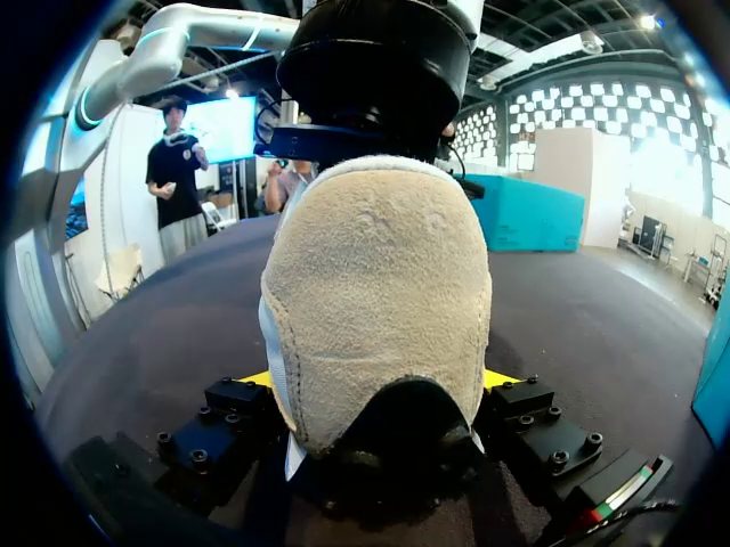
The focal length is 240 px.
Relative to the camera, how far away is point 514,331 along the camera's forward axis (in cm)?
18.7

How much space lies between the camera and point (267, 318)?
0.212 feet

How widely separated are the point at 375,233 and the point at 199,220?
1.784 m

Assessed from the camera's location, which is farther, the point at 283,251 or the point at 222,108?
the point at 222,108

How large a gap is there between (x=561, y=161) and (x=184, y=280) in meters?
5.576

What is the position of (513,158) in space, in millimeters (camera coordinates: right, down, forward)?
(3102, -2832, 4461)

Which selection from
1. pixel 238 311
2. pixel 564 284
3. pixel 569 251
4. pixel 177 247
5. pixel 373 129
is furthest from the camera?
pixel 177 247

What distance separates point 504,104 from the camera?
4163 millimetres

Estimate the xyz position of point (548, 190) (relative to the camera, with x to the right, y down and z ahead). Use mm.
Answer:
(331, -177, 367)

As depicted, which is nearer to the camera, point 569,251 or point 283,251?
point 283,251

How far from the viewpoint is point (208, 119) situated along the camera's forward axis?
4.449 feet

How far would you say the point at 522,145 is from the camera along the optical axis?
162.27 inches

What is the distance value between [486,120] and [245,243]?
672.4 cm

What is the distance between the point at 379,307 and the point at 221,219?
13.169 ft

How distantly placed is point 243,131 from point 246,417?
239.5 centimetres

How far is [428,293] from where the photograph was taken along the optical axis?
60 mm

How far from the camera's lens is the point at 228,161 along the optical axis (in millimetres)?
1670

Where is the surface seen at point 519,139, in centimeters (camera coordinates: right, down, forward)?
(319.9, -324.9, 416.2)

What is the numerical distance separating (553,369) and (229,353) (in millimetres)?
247

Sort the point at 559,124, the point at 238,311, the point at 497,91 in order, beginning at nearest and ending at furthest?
the point at 238,311
the point at 559,124
the point at 497,91

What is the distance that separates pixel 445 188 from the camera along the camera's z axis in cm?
6.2

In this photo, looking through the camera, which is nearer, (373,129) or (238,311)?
(373,129)

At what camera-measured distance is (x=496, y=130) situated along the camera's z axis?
15.220ft
